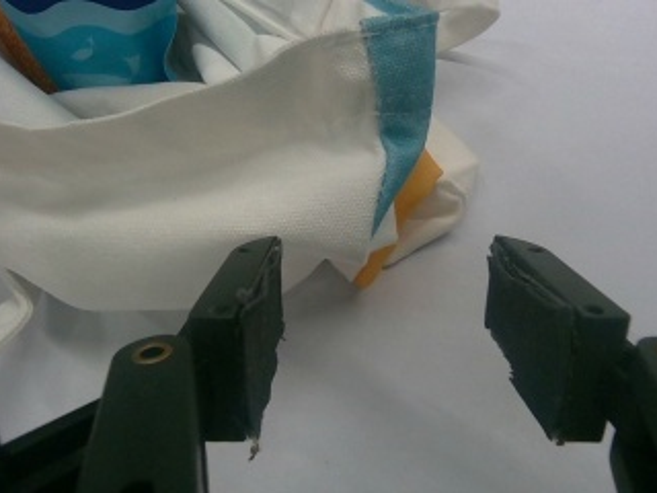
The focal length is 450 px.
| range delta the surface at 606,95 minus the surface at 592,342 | 17 cm |
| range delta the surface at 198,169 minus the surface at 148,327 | -5 cm |
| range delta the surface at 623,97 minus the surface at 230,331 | 17 cm |
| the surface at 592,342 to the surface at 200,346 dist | 6 cm |
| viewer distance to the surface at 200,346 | 7 cm |
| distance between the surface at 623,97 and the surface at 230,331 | 27 cm |
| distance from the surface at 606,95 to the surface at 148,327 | 26 cm |
